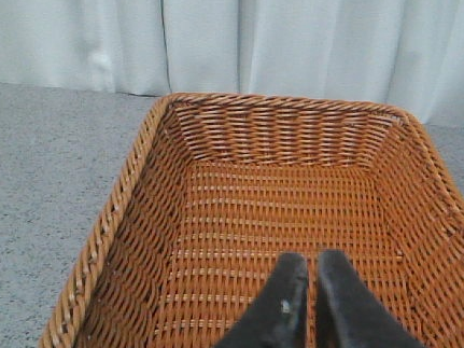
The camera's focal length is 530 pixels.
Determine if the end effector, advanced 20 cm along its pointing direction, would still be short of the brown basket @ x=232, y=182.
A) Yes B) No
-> A
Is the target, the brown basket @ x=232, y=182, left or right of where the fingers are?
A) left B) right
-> A
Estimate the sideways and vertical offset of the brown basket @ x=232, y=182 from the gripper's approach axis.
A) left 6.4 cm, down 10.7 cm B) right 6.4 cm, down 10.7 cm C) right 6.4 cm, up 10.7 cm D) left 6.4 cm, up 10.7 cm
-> A
